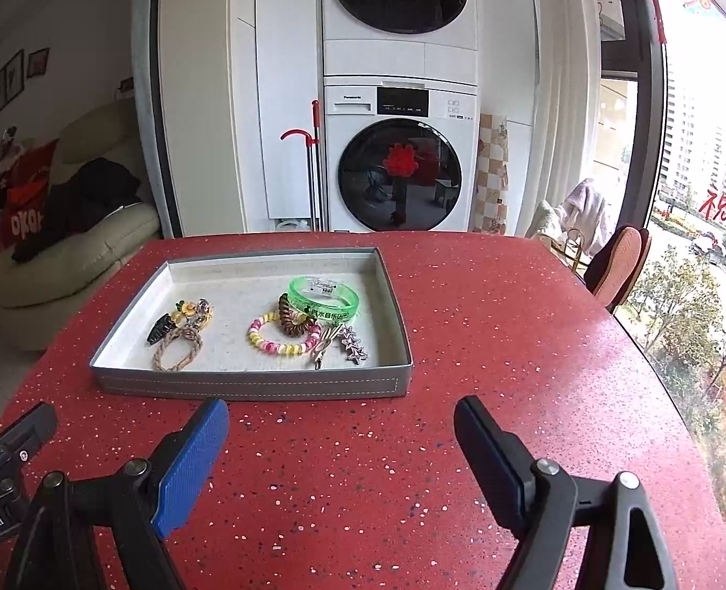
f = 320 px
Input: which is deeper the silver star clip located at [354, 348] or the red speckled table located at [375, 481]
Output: silver star clip
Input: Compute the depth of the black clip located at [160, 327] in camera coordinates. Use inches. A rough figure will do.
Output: 12
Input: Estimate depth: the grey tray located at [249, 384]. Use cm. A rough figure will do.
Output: 23
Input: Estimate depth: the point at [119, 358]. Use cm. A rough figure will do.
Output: 26
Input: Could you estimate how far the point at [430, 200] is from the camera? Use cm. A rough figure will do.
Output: 128
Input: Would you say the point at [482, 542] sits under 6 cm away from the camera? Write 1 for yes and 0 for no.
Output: 0
